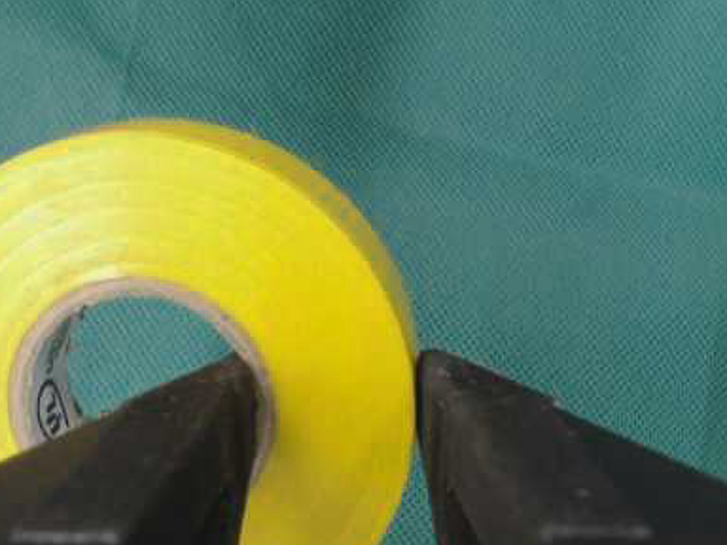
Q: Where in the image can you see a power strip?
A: I don't see any power strip in this image.
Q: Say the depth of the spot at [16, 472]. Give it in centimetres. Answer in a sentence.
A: The depth is 10.1 cm.
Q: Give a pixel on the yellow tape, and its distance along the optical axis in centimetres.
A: [142, 339], 24.8 cm
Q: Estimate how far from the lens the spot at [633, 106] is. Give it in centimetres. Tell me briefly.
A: About 28.3 cm.
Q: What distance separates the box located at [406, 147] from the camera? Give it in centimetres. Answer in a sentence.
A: I can't spot any box.
